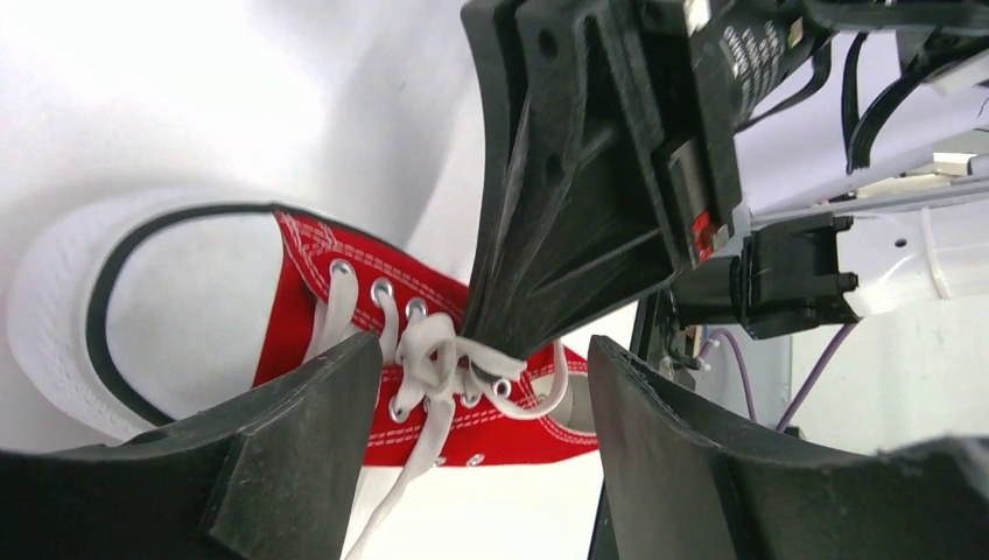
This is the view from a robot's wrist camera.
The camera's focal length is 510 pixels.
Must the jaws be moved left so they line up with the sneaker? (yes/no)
Yes
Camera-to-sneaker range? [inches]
5.1
